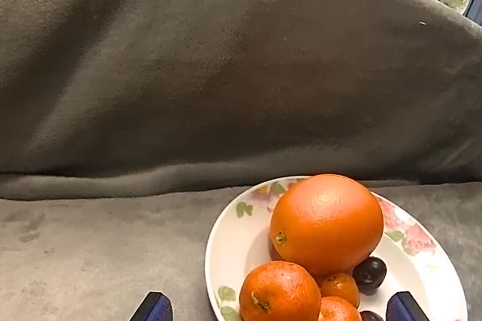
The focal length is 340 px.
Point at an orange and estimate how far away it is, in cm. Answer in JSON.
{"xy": [328, 223], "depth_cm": 19.7}
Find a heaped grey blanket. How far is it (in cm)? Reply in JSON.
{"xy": [111, 43], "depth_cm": 17.2}
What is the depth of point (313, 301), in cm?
16.4
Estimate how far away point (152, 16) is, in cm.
17.0
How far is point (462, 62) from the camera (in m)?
0.276
